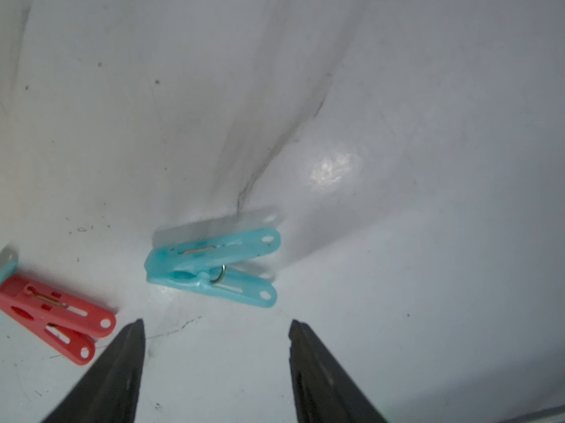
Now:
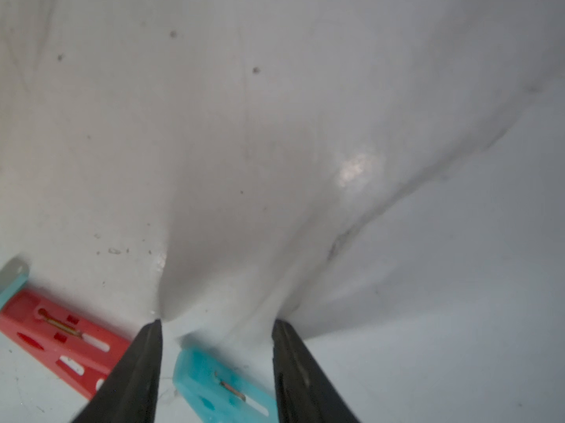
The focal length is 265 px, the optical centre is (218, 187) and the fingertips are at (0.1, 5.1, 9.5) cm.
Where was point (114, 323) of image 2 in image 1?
[89, 294]
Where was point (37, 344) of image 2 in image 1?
[27, 315]
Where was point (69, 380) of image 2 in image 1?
[57, 347]
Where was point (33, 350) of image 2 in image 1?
[25, 321]
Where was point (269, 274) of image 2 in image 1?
[199, 229]
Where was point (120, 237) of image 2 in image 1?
[84, 217]
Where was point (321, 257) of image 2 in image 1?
[232, 211]
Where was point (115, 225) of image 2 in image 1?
[79, 208]
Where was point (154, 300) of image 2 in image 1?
[118, 267]
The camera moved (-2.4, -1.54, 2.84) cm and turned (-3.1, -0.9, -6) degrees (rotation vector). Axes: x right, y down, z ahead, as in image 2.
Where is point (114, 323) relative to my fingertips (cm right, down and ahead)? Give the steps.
In image 1: (89, 294)
Lens distortion: small
With the camera's turn undone = (89, 294) rotated by (3.1, 0.9, 6) degrees = (87, 264)
Disparity in y = 264 - 323 = -59 px
Pixels from centre = 264 - 187 = 77 px
Depth = (focal length * move down - pixels from centre * move ahead) / disparity = (265 * (-1.54) - 77 * 2.84) / (-59) = (-408.1 - 218.68) / (-59) = -626.78 / (-59) = 10.6 cm
Right of the camera ~ -4.2 cm
Down from the camera ~ 5.1 cm
Offset = (right, down, depth) - fingertips = (-4.2, 5.1, 10.6) - (0.1, 5.1, 9.5) = (-4.3, 0.0, 1.1) cm
Between the fingers? maybe
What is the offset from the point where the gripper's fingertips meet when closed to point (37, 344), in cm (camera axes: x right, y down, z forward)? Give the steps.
In image 1: (27, 315)
Lens distortion: small
With the camera's turn undone = (27, 315) rotated by (3.1, 0.9, 6) degrees = (26, 277)
Disparity in y = 277 - 344 = -67 px
Pixels from centre = 277 - 187 = 90 px
Depth = (focal length * move down - pixels from centre * move ahead) / disparity = (265 * (-1.54) - 90 * 2.84) / (-67) = (-408.1 - 255.6) / (-67) = -663.7 / (-67) = 9.9 cm
Right of the camera ~ -6.8 cm
Down from the camera ~ 5.5 cm
Offset = (right, down, depth) - fingertips = (-6.8, 5.5, 9.9) - (0.1, 5.1, 9.5) = (-6.9, 0.4, 0.4) cm
Between the fingers? no
